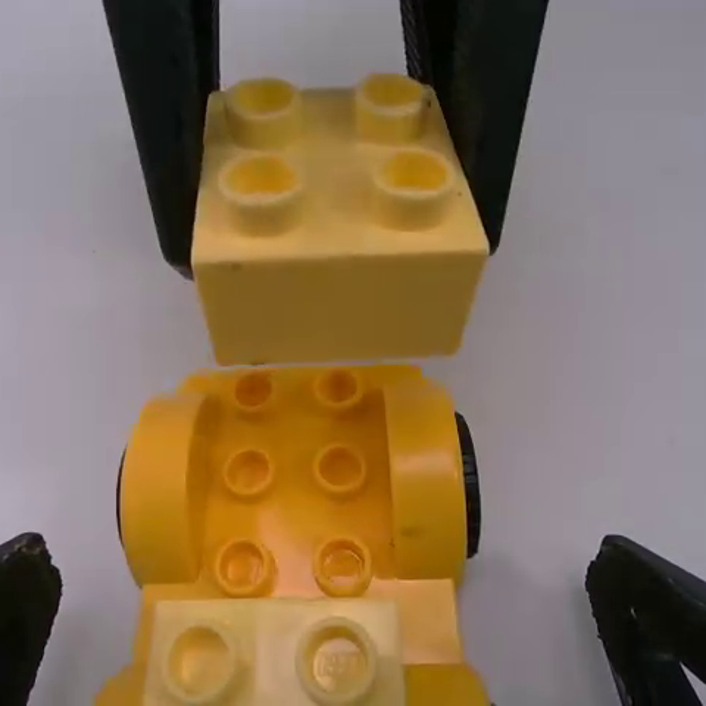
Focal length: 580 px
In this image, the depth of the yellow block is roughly 3 inches.
